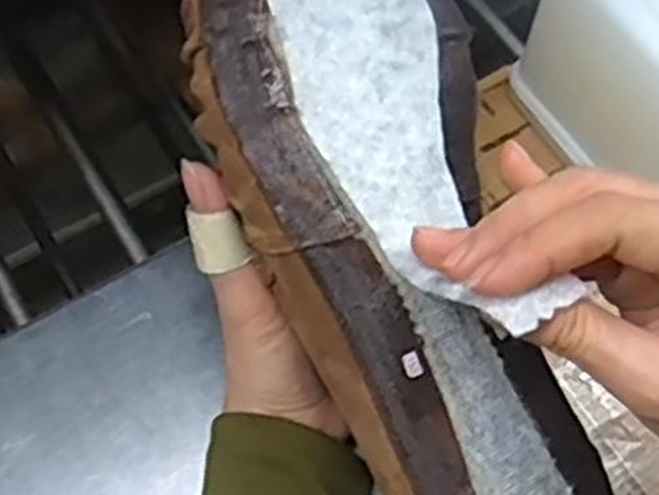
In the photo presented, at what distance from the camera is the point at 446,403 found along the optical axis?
298mm

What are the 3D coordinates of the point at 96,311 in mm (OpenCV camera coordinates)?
(-106, 29, 432)

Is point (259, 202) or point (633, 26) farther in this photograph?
point (633, 26)

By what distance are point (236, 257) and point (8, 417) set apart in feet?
0.487

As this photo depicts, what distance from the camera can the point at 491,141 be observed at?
47.2 centimetres

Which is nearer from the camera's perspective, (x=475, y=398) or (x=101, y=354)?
(x=475, y=398)

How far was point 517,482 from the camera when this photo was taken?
29.8cm

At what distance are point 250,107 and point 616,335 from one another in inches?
5.22

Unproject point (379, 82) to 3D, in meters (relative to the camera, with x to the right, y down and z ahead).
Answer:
(0.017, -0.056, 0.312)

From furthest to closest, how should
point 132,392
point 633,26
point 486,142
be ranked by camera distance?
point 486,142 → point 132,392 → point 633,26

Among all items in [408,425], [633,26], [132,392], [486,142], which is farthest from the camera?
[486,142]

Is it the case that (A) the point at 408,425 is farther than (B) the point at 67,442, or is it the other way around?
(B) the point at 67,442

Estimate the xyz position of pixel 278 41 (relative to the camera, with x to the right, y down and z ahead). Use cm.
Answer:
(-1.6, -6.7, 30.5)

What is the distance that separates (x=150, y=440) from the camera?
0.405 meters

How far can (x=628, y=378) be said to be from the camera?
258 mm

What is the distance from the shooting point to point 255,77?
30.0 centimetres

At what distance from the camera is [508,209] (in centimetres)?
27.1

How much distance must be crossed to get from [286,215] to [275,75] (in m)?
0.046

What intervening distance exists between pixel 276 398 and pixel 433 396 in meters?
0.076

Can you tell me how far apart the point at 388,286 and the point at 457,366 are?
0.113 ft

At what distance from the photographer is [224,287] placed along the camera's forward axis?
1.122ft

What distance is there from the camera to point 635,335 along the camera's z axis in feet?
0.856
